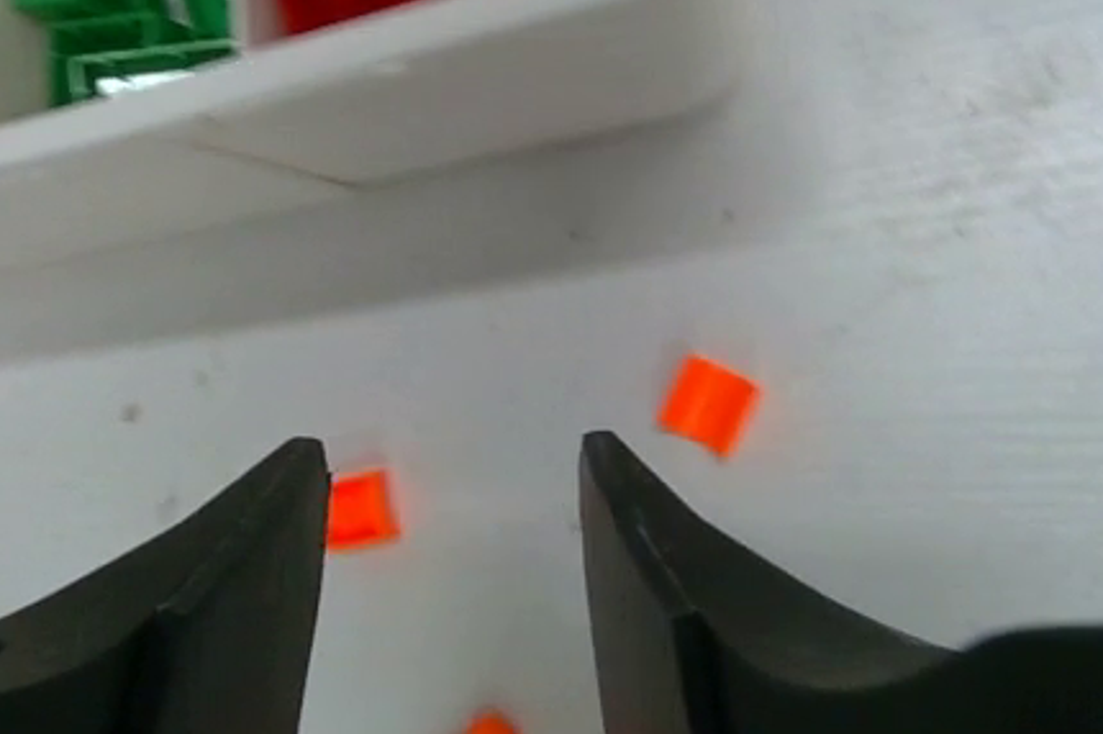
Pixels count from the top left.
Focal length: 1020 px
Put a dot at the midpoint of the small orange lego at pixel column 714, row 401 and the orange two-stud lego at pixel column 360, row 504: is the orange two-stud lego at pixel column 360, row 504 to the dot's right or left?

Left.

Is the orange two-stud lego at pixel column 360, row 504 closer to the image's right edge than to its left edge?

No.

